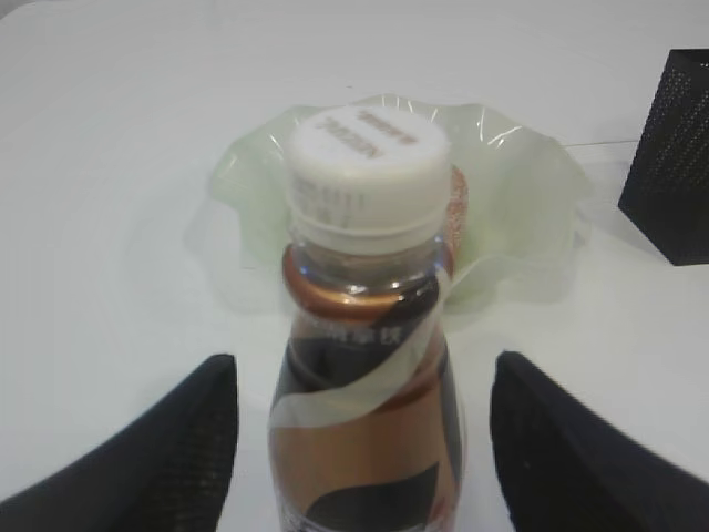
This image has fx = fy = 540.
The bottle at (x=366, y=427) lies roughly 0.4 inches from the fingertips.
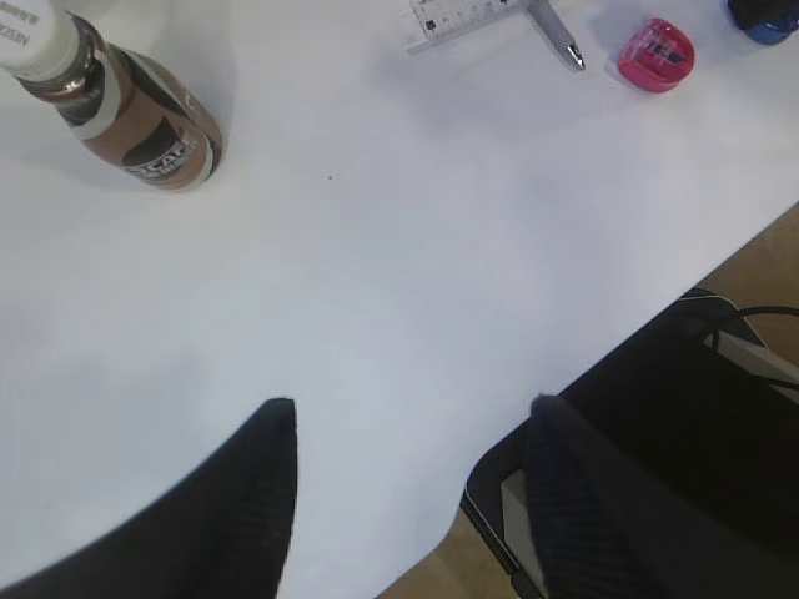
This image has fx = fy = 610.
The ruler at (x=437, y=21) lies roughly 13.4 inches from the fingertips.
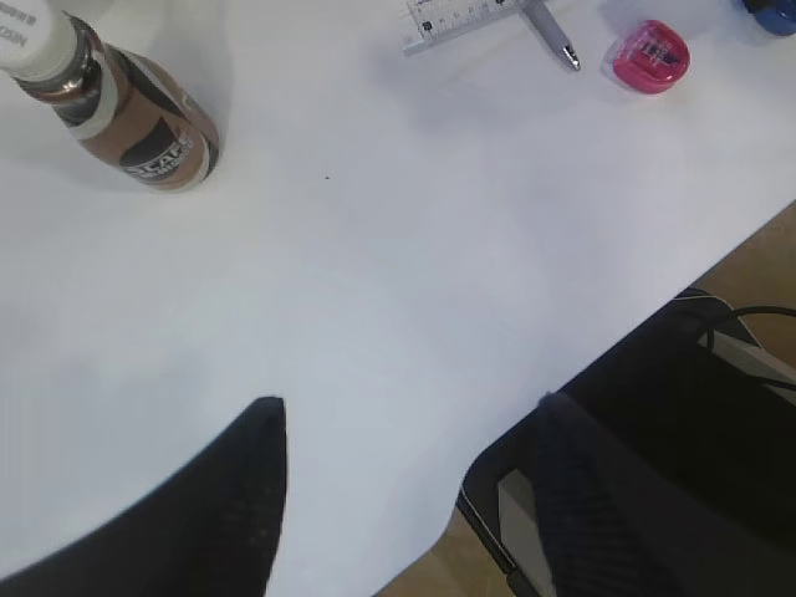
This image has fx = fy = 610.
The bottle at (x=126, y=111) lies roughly 9.2 inches from the fingertips.
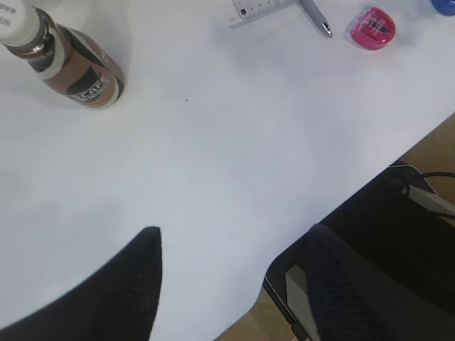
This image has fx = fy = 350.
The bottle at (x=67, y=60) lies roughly 9.1 inches from the fingertips.
